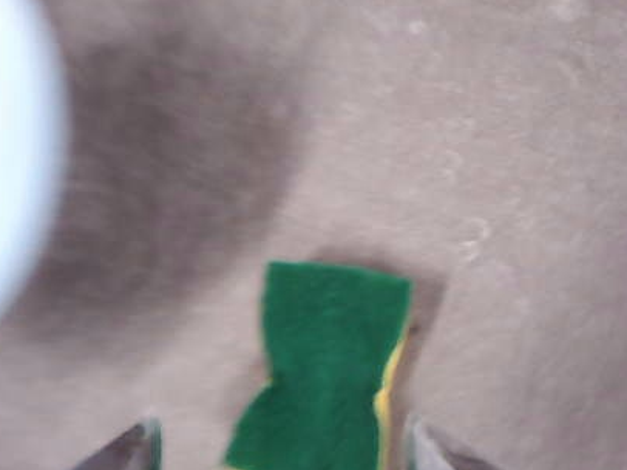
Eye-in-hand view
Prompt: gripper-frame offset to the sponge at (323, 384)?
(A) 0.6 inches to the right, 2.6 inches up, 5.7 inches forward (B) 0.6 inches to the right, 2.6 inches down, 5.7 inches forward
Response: (B)

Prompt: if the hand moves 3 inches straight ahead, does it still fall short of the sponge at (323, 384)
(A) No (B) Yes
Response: (B)

